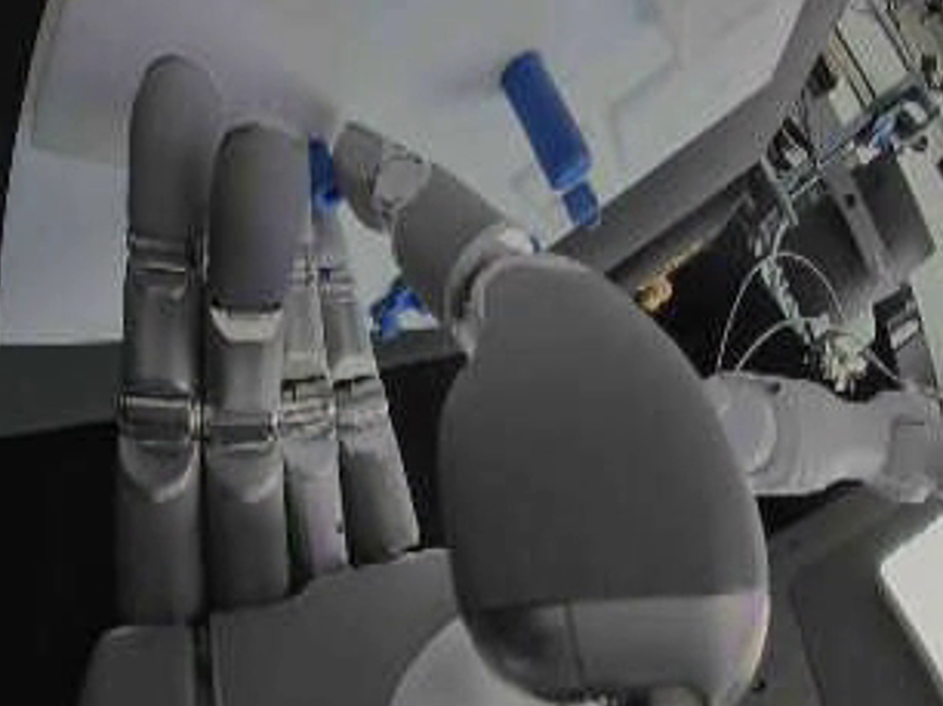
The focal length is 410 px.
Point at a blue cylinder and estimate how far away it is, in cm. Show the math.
Pixel: (531, 94)
Edge pixels: (514, 59), (576, 183)
Span in pixels = √((576 − 514)² + (183 − 59)²) = 139 px
True span ≈ 4.2 cm
Depth = focal length × true span ÷ span in pixels = 410 × 4.2 ÷ 139 = 12.4 cm
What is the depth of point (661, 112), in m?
0.24
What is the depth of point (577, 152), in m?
0.12
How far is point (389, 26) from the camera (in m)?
0.10
